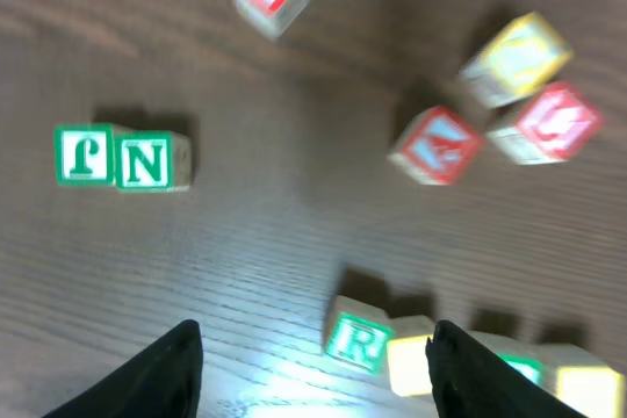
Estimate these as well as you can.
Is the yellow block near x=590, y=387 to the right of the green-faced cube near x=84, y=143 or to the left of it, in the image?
right

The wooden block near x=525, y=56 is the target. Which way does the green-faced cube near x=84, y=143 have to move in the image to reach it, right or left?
right

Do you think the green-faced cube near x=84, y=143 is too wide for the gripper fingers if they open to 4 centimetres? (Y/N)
N

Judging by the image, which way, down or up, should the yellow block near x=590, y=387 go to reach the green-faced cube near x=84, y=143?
up

